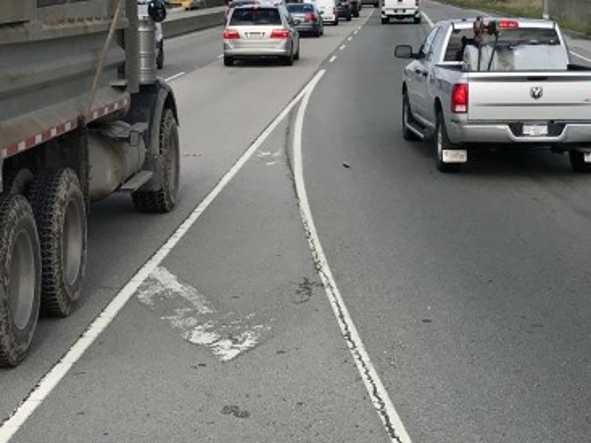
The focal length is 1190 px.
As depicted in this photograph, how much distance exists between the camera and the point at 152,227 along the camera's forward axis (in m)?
10.9

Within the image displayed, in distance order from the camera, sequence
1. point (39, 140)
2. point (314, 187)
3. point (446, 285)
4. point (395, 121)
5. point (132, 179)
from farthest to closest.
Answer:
1. point (395, 121)
2. point (314, 187)
3. point (132, 179)
4. point (446, 285)
5. point (39, 140)

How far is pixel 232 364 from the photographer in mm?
6866

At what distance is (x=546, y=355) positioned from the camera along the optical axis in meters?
7.06

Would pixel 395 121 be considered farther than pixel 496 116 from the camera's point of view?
Yes

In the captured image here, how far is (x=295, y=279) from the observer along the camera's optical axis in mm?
8923

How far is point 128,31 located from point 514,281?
12.2 feet

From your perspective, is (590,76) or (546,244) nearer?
(546,244)

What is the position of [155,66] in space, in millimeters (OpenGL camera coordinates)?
(-1255, 1384, -10561)

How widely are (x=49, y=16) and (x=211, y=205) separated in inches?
196

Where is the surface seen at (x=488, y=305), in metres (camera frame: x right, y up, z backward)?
(1.29, -0.56, -8.14)

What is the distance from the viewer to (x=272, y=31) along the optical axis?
108 feet

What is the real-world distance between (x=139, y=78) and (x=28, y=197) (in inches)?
114

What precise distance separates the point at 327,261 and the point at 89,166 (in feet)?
6.66

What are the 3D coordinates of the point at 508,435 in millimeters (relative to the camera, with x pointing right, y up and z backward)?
(1006, -1014, -5804)

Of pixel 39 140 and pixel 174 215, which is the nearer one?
pixel 39 140

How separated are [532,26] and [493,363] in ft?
27.5

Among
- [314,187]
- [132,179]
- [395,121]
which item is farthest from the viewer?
[395,121]

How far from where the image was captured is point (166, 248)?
32.7 ft

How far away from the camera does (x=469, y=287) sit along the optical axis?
28.3 feet

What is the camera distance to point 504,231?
10.7 metres

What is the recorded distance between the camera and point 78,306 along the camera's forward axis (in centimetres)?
810

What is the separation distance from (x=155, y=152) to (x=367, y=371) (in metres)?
4.63
